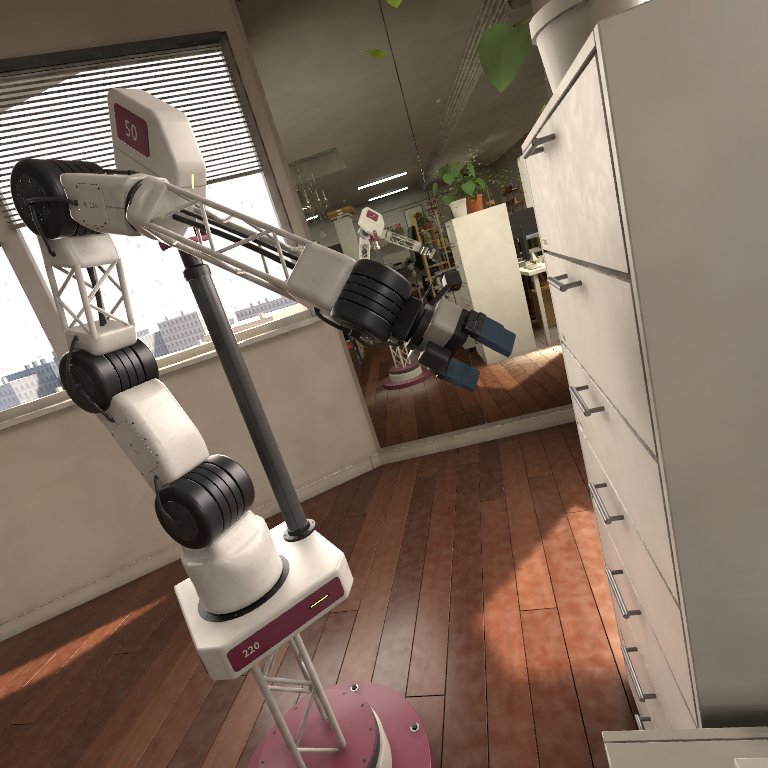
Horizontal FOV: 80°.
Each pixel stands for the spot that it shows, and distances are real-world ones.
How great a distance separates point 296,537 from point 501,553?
110.0cm

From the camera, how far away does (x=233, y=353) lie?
106.4 centimetres

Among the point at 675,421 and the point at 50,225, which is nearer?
the point at 675,421

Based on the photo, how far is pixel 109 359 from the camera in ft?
3.007

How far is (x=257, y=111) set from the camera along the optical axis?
2527 mm

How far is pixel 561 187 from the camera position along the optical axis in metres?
0.649

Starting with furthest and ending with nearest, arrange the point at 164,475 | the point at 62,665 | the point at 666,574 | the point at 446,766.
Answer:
the point at 62,665, the point at 446,766, the point at 164,475, the point at 666,574

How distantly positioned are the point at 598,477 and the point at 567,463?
161.2 centimetres

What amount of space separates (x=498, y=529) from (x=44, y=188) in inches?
78.08

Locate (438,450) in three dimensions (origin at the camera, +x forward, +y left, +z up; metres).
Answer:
(3.029, -0.359, -0.438)

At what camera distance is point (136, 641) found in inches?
82.75

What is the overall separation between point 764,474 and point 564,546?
1559mm

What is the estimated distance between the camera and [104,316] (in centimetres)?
94.5

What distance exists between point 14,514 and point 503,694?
8.189 feet

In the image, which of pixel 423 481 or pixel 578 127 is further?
pixel 423 481

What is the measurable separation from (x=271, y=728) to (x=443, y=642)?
0.607 m

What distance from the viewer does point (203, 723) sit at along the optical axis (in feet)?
5.173

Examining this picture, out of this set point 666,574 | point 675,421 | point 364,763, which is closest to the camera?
point 675,421

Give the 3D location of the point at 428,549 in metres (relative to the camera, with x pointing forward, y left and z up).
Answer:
(2.109, -0.204, -0.759)

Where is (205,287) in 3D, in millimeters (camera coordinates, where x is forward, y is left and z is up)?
(1021, 396, 214)

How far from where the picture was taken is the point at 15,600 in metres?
2.437

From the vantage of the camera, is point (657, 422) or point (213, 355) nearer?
point (657, 422)

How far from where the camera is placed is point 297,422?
2.860m
